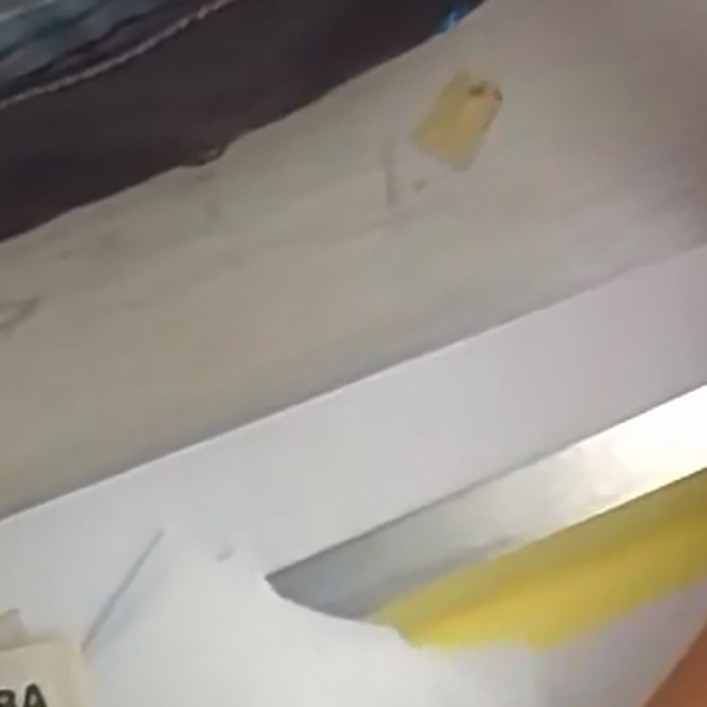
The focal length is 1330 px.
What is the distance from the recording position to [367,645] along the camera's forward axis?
1.011 feet

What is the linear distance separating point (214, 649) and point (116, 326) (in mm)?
91

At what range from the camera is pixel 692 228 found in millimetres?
356

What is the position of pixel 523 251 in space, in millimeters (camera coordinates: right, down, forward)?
(45, -27, 357)

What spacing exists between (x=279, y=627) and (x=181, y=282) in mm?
97

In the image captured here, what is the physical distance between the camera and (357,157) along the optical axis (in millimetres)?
363

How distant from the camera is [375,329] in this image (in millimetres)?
351

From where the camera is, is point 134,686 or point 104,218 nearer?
point 134,686

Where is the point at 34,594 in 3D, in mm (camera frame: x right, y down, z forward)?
(-76, 58, 315)

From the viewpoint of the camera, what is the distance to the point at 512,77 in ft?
1.207

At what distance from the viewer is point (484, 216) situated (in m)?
0.359

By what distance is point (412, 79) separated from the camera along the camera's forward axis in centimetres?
36.9

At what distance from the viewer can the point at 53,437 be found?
0.339 meters

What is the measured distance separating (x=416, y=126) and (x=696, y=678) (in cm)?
16.9

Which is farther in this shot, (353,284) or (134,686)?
(353,284)

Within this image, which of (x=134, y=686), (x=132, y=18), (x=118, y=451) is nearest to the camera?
(x=132, y=18)

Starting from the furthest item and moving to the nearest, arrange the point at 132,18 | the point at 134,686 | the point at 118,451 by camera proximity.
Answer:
the point at 118,451, the point at 134,686, the point at 132,18

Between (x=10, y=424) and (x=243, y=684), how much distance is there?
93mm

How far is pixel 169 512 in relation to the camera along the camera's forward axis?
32.1 cm

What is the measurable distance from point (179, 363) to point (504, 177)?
10.1 centimetres

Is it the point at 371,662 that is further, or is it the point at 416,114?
the point at 416,114

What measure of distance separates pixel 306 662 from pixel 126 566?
0.160 feet

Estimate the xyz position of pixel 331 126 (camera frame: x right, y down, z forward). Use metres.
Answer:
(-0.006, -0.062, 0.365)
